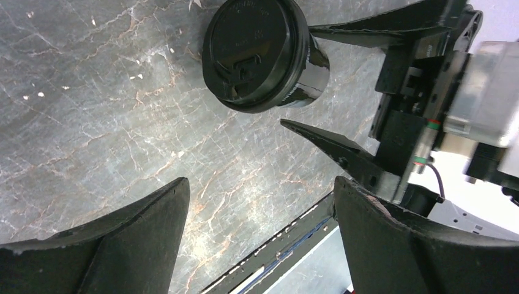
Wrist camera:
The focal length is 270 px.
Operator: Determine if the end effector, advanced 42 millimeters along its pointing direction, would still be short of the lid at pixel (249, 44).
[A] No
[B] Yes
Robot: [B] Yes
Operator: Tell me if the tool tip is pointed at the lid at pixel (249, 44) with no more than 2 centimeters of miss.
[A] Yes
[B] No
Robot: [B] No
